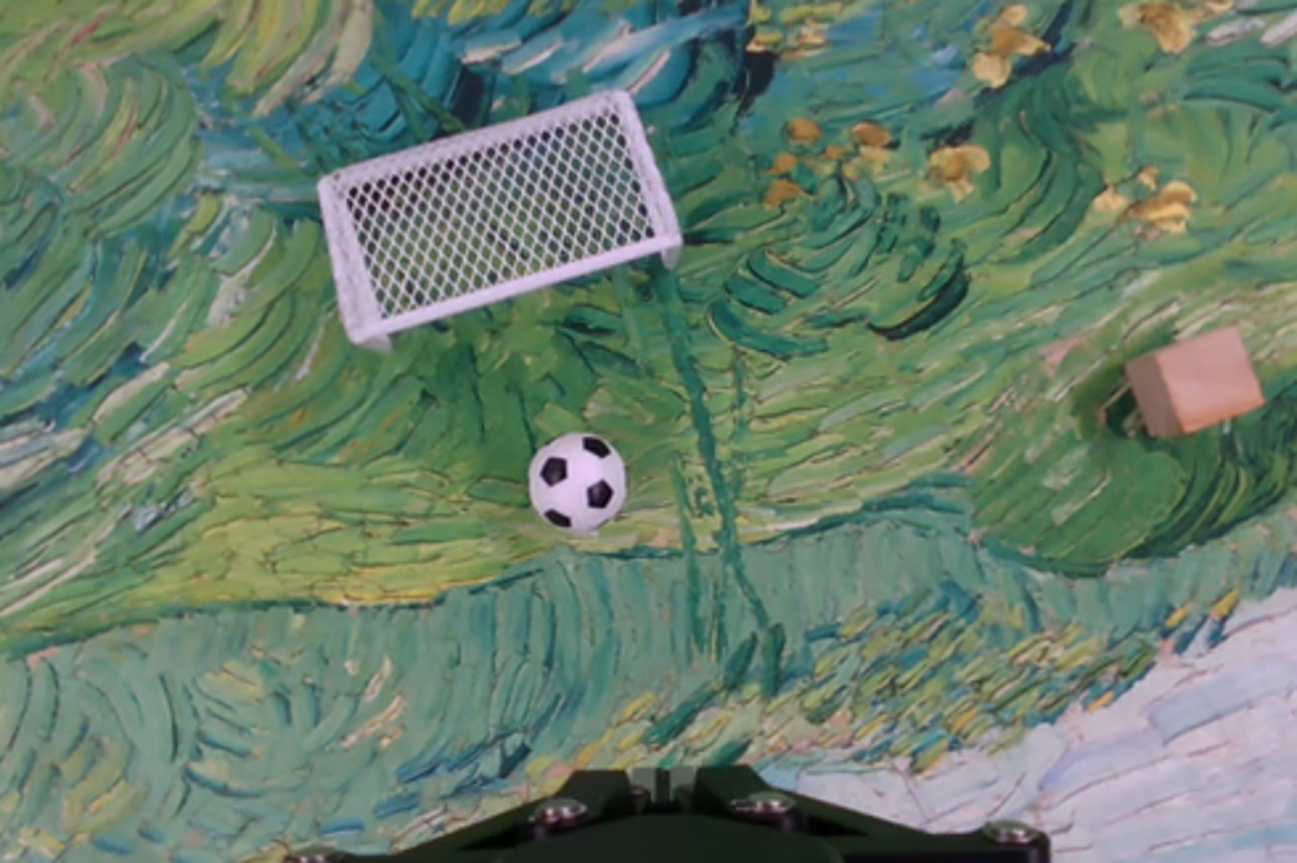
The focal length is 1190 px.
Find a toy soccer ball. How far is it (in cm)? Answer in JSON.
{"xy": [575, 477], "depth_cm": 41.2}
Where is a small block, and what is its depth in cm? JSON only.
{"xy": [1195, 382], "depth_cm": 42.0}
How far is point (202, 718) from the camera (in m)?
0.445
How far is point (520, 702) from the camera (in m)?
0.447
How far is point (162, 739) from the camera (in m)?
0.445
